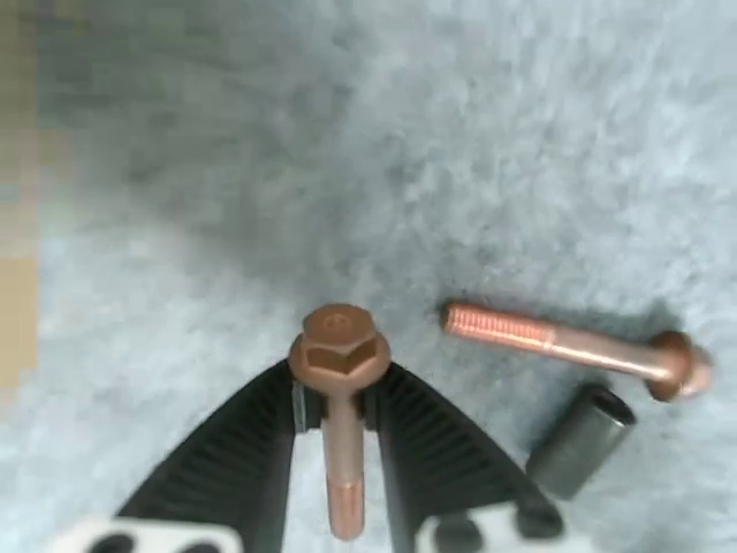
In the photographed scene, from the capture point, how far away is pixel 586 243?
133 mm

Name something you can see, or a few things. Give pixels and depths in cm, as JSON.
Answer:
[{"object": "loose copper bolt", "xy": [570, 347], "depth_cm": 14.4}, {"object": "loose black sleeve", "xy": [582, 440], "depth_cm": 16.6}]

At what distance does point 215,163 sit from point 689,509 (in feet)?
0.761

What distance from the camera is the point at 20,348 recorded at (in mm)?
129

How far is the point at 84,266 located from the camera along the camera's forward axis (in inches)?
4.64

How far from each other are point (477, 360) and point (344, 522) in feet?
0.186

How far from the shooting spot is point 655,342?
0.154m

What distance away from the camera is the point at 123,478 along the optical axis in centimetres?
16.1

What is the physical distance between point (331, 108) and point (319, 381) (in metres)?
0.055

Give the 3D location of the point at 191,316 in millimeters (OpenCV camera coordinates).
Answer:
(-41, 11, 129)

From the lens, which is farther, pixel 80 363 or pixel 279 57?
pixel 80 363

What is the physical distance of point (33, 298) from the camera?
121 millimetres

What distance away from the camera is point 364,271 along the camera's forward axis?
0.129m

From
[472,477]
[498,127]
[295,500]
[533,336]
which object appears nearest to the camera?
[472,477]

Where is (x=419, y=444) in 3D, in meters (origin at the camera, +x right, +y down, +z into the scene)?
(0.011, 0.031, 0.094)

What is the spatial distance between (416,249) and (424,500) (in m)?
0.061

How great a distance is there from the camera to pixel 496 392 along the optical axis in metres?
0.161

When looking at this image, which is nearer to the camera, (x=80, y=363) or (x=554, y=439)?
(x=80, y=363)
